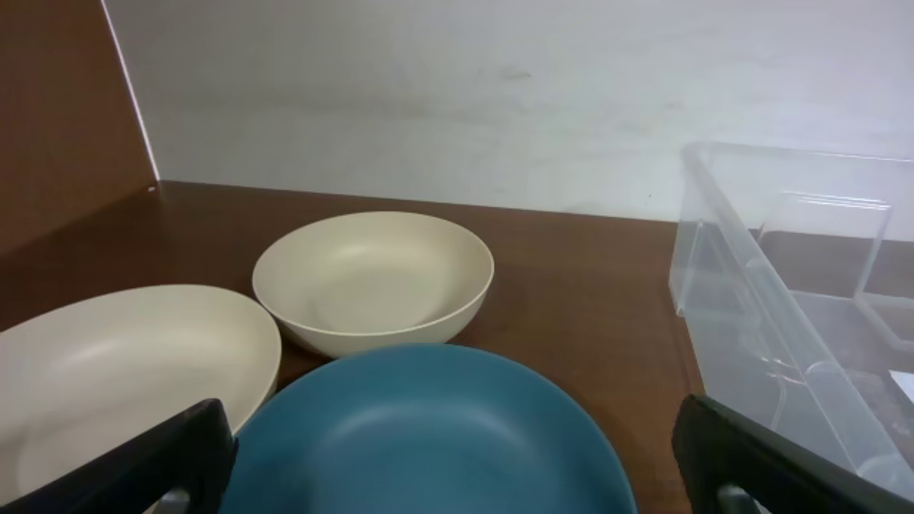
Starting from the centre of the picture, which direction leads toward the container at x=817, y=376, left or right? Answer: right
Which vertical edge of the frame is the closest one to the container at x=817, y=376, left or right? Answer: right
